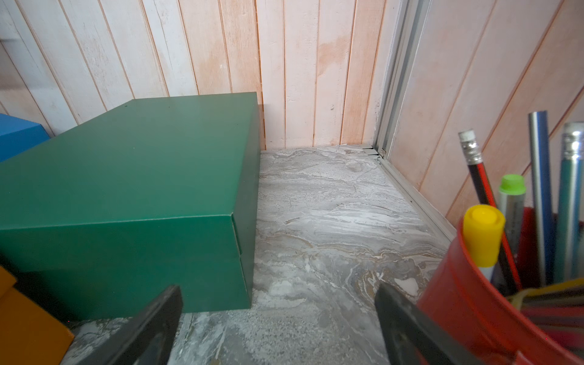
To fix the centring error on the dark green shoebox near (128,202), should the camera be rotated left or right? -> left
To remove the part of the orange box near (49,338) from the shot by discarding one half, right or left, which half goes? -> left
